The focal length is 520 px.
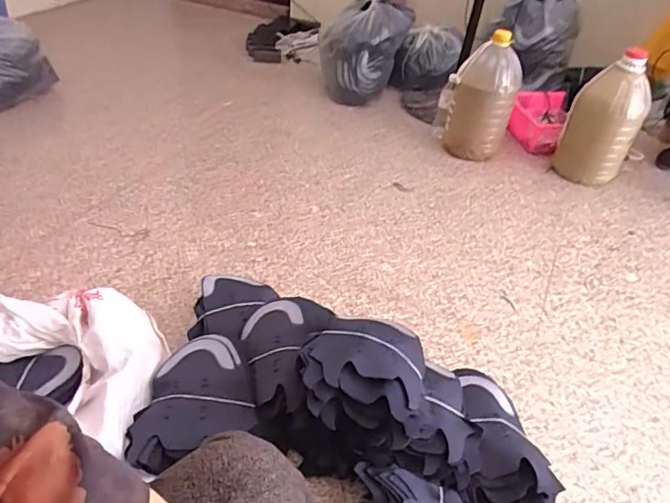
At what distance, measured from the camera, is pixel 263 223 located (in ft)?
4.470

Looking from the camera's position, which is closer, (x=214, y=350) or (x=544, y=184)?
(x=214, y=350)

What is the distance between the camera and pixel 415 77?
198.4 centimetres

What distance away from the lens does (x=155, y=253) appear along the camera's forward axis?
127.2cm

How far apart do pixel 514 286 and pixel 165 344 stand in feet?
2.749

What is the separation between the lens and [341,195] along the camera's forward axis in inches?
58.27

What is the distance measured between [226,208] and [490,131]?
83.8 centimetres

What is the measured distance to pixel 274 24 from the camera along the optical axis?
2158 millimetres

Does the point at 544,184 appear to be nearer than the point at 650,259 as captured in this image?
No

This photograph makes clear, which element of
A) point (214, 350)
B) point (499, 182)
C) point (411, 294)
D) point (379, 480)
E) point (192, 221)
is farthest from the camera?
point (499, 182)

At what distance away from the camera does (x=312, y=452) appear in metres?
0.810

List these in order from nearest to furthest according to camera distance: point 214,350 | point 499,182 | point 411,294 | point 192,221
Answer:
point 214,350 < point 411,294 < point 192,221 < point 499,182

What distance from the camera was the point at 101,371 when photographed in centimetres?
89.0

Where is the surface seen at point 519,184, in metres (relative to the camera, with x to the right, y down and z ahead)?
(0.559, -0.202, 1.624)

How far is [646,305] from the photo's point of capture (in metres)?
1.292

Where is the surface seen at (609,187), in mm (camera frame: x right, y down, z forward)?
(842, -194, 1667)

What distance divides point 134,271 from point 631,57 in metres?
1.441

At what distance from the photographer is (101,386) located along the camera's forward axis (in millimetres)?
844

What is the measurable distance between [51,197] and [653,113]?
1953 mm

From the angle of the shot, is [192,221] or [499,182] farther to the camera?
[499,182]

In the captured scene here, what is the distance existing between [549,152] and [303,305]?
115.2 cm

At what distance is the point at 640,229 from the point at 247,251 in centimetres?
110.3

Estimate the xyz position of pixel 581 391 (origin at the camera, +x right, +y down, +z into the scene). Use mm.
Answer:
(501, 288, 1084)
